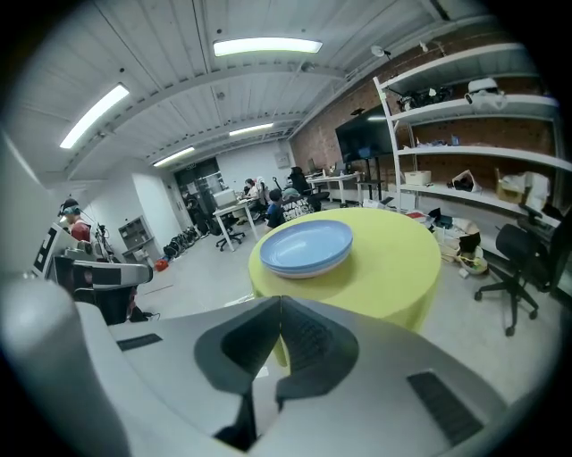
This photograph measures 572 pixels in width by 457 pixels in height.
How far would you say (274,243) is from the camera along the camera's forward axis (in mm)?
433

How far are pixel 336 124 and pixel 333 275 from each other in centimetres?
359.4

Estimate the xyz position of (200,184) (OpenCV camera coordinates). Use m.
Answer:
(-3.144, -1.803, 4.529)

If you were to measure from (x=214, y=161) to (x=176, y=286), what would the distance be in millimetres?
4562

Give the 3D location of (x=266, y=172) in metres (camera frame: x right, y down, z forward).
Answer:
(-0.651, -2.345, 5.097)

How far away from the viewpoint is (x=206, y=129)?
109.09 inches

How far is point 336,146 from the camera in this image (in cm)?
285.8

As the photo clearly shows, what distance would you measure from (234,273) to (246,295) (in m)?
0.53

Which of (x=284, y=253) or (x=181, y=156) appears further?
(x=181, y=156)

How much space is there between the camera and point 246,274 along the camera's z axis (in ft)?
5.50

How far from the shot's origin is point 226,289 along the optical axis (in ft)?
4.83

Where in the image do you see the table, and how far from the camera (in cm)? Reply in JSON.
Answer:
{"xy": [397, 260], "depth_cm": 25.2}

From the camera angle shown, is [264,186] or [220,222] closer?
[220,222]

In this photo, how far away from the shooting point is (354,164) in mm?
2516

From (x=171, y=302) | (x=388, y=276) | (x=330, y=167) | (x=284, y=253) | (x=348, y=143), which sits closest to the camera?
(x=388, y=276)

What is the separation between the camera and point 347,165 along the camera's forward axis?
8.258 feet

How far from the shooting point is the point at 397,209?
4.798 ft

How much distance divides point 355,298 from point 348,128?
2707 mm
